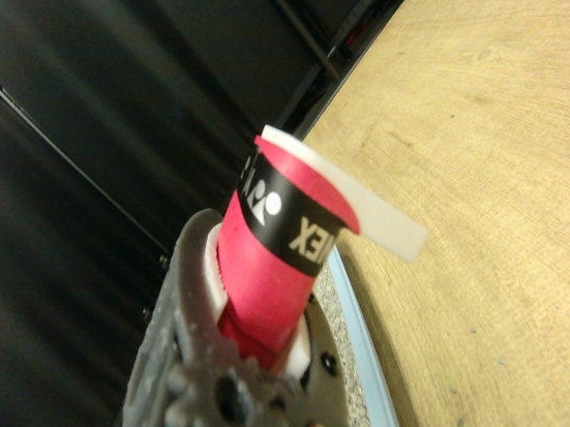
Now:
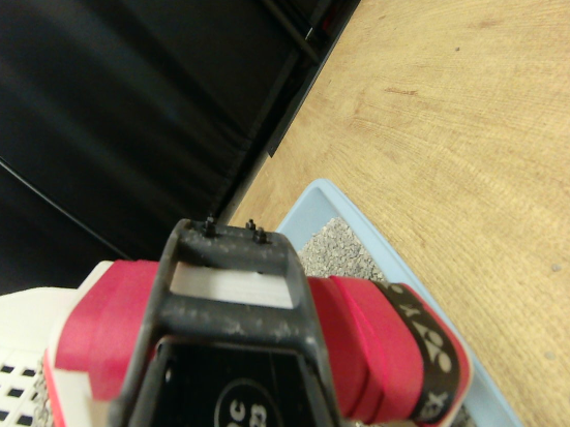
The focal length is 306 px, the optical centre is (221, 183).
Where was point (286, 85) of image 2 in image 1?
[304, 95]
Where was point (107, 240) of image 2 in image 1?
[126, 222]
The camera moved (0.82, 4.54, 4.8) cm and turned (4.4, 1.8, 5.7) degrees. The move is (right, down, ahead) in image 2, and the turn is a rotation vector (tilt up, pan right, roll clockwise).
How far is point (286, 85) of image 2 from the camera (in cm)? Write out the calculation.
In image 1: (304, 95)
Lens distortion: small
Without the rotation = (304, 95) rotated by (-4.4, -1.8, -5.7) degrees = (285, 113)
Shift in y = 113 − 85 = 28 px
Pixels from centre = 113 − 183 = -70 px
Depth = (focal length × move down − pixels from centre × move ahead) / shift = (306 × 4.54 − (-70) × 4.8) / 28 = (1389.24 − (-336)) / 28 = 1725.24 / 28 = 61.6 cm
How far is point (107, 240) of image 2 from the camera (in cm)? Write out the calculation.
In image 1: (126, 222)
Lens distortion: small
Without the rotation = (126, 222) rotated by (-4.4, -1.8, -5.7) degrees = (120, 257)
Shift in y = 257 − 240 = 17 px
Pixels from centre = 257 − 183 = 74 px
Depth = (focal length × move down − pixels from centre × move ahead) / shift = (306 × 4.54 − 74 × 4.8) / 17 = (1389.24 − 355.2) / 17 = 1034.04 / 17 = 60.8 cm
